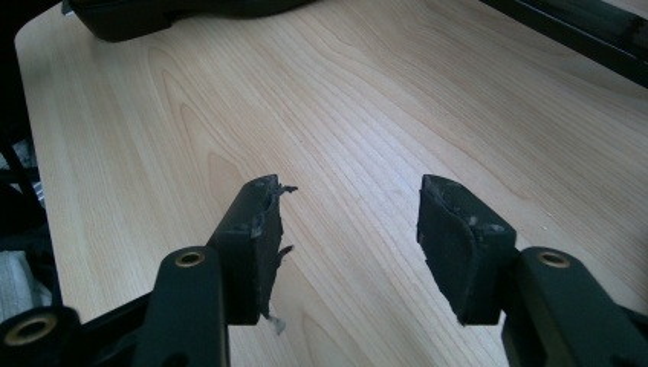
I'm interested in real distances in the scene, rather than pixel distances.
(1) Tell me the distance between pixel 463,309 and pixel 87,141.
Solution: 302 millimeters.
(2) Pixel 87,141 and pixel 463,309: which of them is farther from the lens?
Solution: Pixel 87,141.
(3) Check which of pixel 197,277 and pixel 64,201 is farther from the camera.
Solution: Pixel 64,201.
(4) Along the viewing direction, how far away is pixel 358,150?
Solution: 207 millimeters.
(5) Tell me the distance from the viewpoint to pixel 100,245.
Solution: 221 millimeters.
(6) What distance is there between pixel 64,201 and pixel 586,25?
Solution: 369 millimeters.
